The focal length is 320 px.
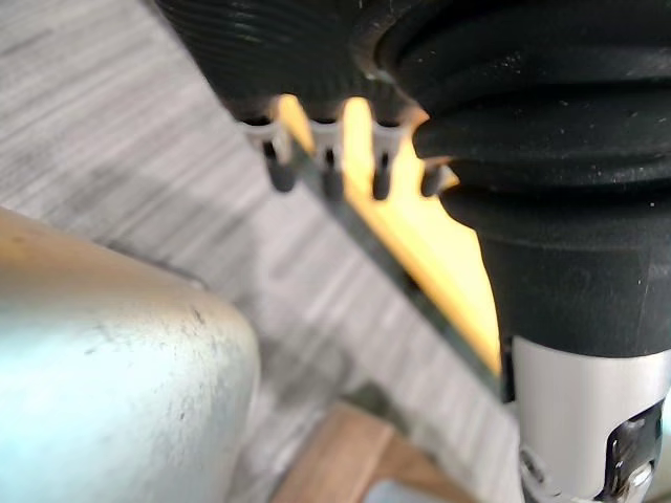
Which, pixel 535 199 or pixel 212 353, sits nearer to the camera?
pixel 535 199

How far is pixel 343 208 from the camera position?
2.221 ft

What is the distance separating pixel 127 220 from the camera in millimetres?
481

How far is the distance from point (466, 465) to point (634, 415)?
907mm

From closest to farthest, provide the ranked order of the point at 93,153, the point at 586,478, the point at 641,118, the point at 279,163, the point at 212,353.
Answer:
the point at 641,118 → the point at 586,478 → the point at 212,353 → the point at 279,163 → the point at 93,153

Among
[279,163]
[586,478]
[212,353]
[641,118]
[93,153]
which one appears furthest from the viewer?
[93,153]

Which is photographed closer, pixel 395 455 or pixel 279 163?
pixel 279 163

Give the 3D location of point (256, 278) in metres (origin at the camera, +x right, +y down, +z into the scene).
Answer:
(-0.161, 0.029, 0.570)

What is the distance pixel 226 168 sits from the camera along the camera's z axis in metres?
0.566

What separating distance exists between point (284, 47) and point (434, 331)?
0.780 meters

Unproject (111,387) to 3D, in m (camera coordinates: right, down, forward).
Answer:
(-0.040, 0.022, 0.055)

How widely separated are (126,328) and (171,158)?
0.551 metres

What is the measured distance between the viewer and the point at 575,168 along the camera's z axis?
0.150 ft

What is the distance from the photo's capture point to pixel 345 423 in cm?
55.0

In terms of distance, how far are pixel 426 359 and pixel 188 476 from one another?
74.6 cm

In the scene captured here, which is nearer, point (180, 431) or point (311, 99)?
point (180, 431)

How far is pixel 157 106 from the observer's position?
518 millimetres

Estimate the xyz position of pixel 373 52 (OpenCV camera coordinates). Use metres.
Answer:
(0.005, -0.041, 0.062)

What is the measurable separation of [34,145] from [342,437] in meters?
0.629

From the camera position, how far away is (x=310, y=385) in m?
0.600

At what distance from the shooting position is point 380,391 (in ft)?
2.226

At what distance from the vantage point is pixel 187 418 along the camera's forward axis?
7.1 cm

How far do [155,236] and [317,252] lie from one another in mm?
280
